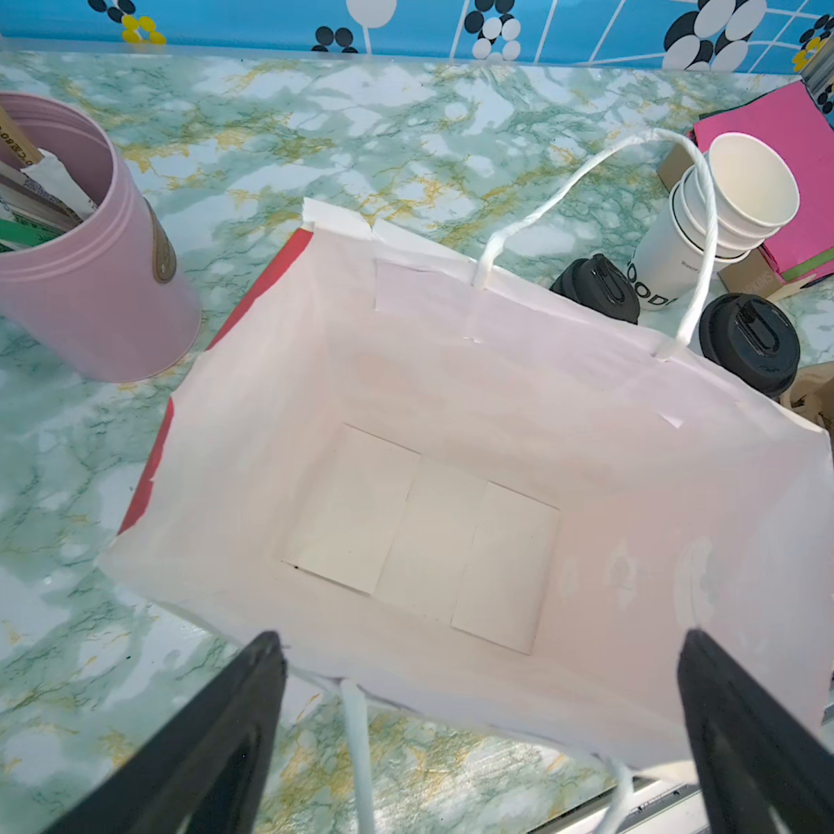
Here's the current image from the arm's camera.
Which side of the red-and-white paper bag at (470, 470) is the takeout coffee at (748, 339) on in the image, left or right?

right

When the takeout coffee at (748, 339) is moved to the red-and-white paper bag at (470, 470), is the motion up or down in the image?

down

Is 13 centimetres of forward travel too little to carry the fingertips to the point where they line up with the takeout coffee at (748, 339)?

yes

